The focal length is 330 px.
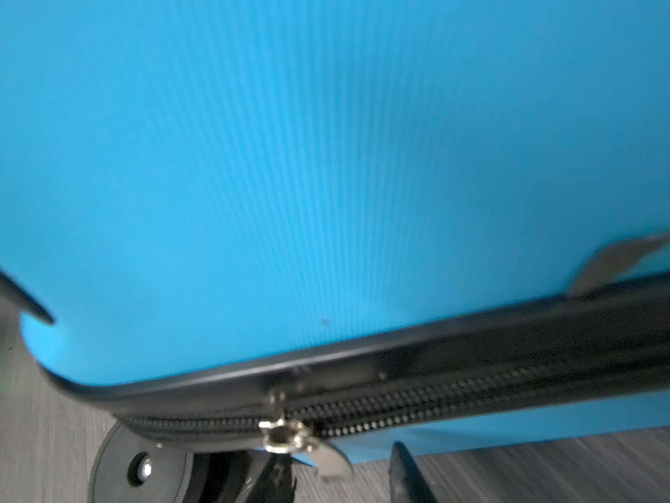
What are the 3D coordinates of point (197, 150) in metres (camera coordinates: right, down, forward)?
(-0.017, -0.012, 0.043)

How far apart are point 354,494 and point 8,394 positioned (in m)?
0.302

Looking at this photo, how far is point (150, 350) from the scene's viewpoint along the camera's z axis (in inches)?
2.63

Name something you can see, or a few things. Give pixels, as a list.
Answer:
- luggage (351, 152)

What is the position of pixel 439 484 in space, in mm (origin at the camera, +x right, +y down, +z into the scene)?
(47, 98, 141)

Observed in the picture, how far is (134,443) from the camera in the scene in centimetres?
15.4

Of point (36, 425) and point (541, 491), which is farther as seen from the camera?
point (36, 425)

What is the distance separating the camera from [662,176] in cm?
4.4

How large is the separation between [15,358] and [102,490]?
0.748 ft

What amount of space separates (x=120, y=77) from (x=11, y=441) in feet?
1.064

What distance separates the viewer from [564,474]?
0.426 ft

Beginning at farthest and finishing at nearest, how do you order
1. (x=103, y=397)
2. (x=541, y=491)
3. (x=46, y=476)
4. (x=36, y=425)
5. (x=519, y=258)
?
(x=36, y=425)
(x=46, y=476)
(x=541, y=491)
(x=103, y=397)
(x=519, y=258)

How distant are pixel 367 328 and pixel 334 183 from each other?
2.8 centimetres

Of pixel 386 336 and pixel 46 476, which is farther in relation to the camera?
pixel 46 476

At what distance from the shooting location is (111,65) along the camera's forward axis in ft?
0.128

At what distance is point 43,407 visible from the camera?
248mm

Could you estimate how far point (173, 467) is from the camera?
0.143m

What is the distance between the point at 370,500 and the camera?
145 mm
